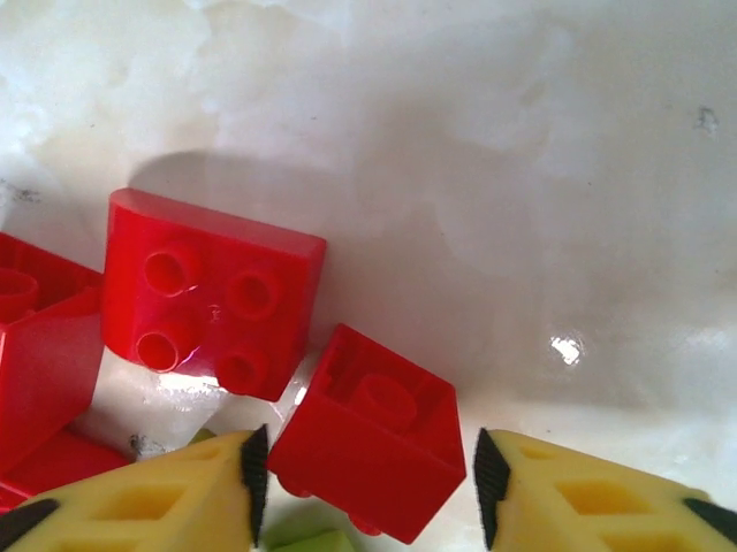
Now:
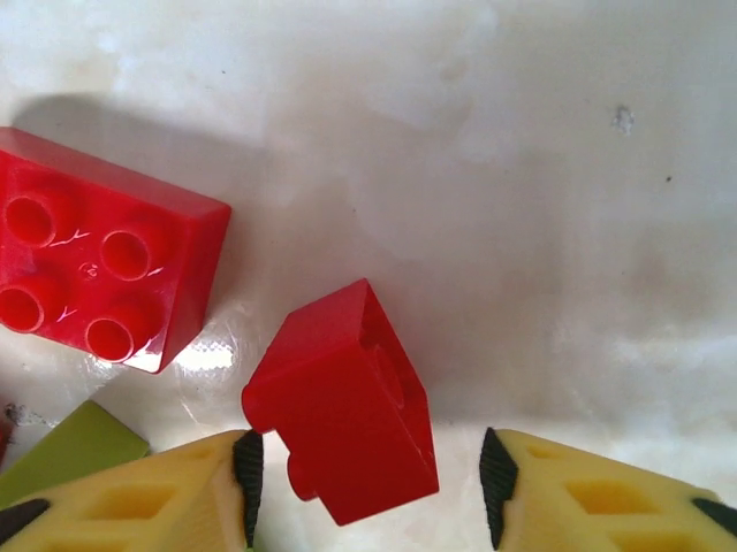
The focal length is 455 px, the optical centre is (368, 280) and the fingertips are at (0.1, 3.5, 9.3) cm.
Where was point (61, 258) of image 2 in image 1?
[189, 302]
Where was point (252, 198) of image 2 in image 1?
[346, 230]
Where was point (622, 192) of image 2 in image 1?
[709, 192]
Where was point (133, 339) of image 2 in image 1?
[255, 372]
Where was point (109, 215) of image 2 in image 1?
[232, 262]
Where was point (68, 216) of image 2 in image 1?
[196, 266]
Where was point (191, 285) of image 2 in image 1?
[298, 317]
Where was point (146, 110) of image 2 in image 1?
[245, 160]
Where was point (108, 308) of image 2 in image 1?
[232, 345]
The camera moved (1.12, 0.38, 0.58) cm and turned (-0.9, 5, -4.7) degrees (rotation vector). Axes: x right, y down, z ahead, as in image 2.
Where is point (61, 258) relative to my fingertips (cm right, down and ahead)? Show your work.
Same point in image 1: (189, 302)
Lens distortion: small
Without the rotation = (189, 302) rotated by (0.9, -5, 4.7) degrees = (141, 279)
Parallax in x = 141 - 61 = 80 px
Pixels from centre = 141 - 368 = -227 px
Depth = (focal length * move right - pixels from centre * move ahead) / parallax = (455 * 1.12 - (-227) * 0.58) / 80 = (509.6 - (-131.66)) / 80 = 641.26 / 80 = 8.0 cm
Right of the camera = (x - centre x) * depth / focal length = (61 - 368) * 8.0 / 455 = -5.4 cm
Down from the camera = (y - centre y) * depth / focal length = (258 - 280) * 8.0 / 455 = -0.4 cm
From the fingertips = (right, down, depth) - fingertips = (-5.4, -0.4, 8.0) - (0.1, 3.5, 9.3) = (-5.5, -3.9, -1.3) cm
Between the fingers? no
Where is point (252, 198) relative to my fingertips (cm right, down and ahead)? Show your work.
Same point in image 1: (346, 230)
Lens distortion: small
Without the rotation = (346, 230) rotated by (0.9, -5, 4.7) degrees = (310, 219)
Parallax in x = 310 - 252 = 58 px
Pixels from centre = 310 - 368 = -58 px
Depth = (focal length * move right - pixels from centre * move ahead) / parallax = (455 * 1.12 - (-58) * 0.58) / 58 = (509.6 - (-33.64)) / 58 = 543.24 / 58 = 9.4 cm
Right of the camera = (x - centre x) * depth / focal length = (252 - 368) * 9.4 / 455 = -2.4 cm
Down from the camera = (y - centre y) * depth / focal length = (198 - 280) * 9.4 / 455 = -1.7 cm
From the fingertips = (right, down, depth) - fingertips = (-2.4, -1.7, 9.4) - (0.1, 3.5, 9.3) = (-2.5, -5.2, 0.1) cm
Between the fingers? no
